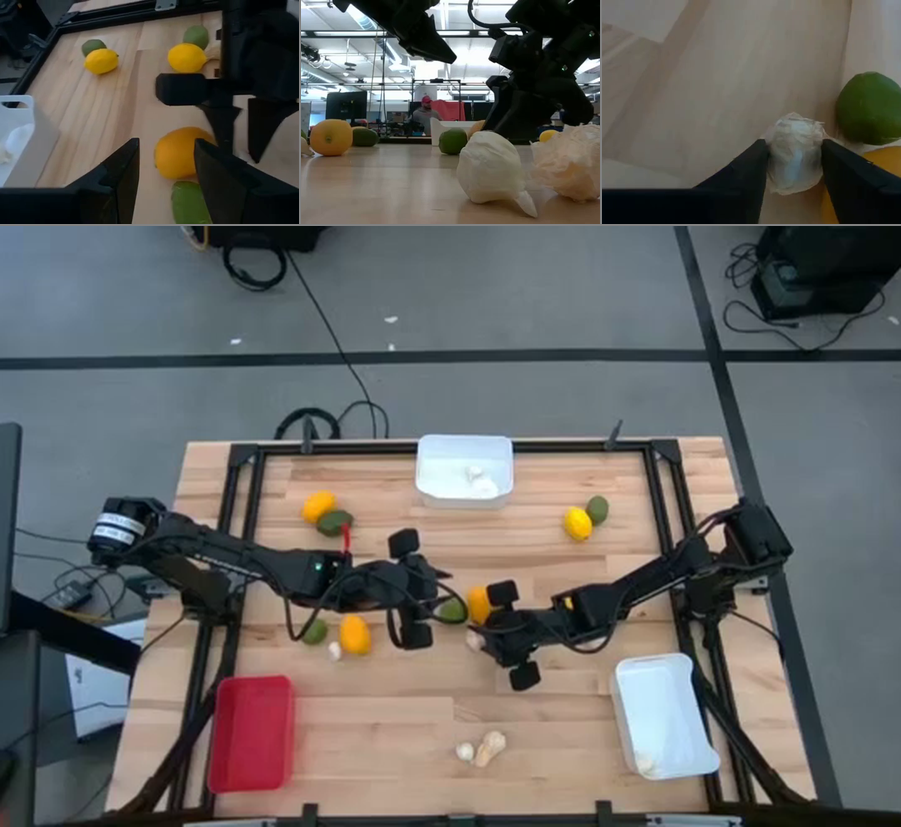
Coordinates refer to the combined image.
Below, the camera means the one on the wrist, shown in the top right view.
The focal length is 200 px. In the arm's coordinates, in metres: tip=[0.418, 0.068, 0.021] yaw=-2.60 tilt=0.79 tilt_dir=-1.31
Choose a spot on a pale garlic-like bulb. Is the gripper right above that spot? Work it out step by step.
Pale garlic-like bulb: pixel (792, 152)
Going straight down, the gripper lands at: (797, 147)
Error right in the image ≈ -0.005 m
Error up in the image ≈ -0.005 m
Image right, in the arm's axes = (cos(yaw), sin(yaw)) = (cos(-2.60), sin(-2.60)) = (-0.857, -0.516)
Image up, in the arm's axes = (-sin(yaw), cos(yaw)) = (0.516, -0.857)
Move = error right × image right + error up × image up = -0.005 × (-0.857, -0.516) + (-0.005) × (0.516, -0.857) = (0.002, 0.007) m
Target = tip + move = (0.418, 0.068) + (0.002, 0.007) = (0.420, 0.075) m
Length of the move = √(0.002² + 0.007²) = 0.007 m
Lined up (within 0.02 m)? 0.007 < 0.02, so yes
